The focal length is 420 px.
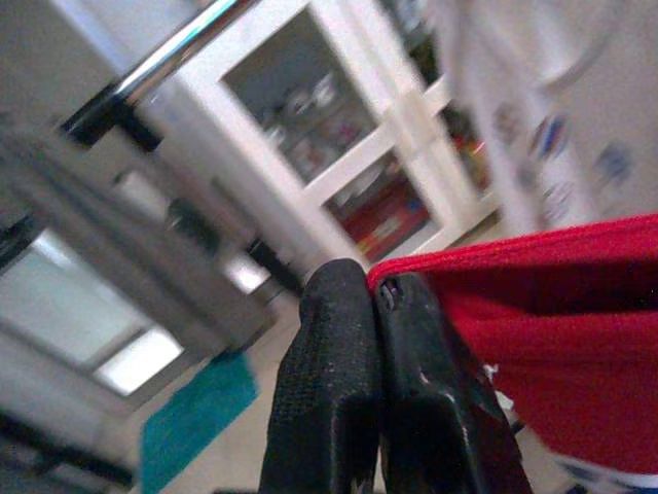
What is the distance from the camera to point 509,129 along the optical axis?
0.494 metres

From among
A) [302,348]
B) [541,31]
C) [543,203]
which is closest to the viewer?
[302,348]

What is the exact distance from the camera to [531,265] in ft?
0.284

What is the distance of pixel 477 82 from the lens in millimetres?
483

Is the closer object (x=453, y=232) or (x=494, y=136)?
(x=494, y=136)

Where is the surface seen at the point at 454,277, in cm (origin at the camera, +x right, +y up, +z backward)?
(2.7, -0.7, -9.1)

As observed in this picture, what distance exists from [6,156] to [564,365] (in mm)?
1210

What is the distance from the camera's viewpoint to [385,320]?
72 mm

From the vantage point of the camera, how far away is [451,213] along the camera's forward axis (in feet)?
3.732

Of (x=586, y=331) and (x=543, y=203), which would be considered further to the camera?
(x=543, y=203)

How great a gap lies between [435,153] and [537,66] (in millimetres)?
641

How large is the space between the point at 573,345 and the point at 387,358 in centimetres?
4.2

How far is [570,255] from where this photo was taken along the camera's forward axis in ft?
0.269

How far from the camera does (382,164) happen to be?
1046 millimetres

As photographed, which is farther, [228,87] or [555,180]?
[228,87]

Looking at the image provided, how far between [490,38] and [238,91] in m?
0.598

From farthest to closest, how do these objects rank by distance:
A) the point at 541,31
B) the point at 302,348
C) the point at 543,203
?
the point at 543,203 → the point at 541,31 → the point at 302,348

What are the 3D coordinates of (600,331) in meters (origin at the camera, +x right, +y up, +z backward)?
(0.050, -0.016, -0.077)

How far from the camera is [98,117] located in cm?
30.6

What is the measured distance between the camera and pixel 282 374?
2.56 inches

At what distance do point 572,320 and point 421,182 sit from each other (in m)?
1.015

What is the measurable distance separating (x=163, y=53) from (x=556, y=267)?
1.024 feet

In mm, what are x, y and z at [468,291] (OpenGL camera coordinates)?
(31, -10, -94)
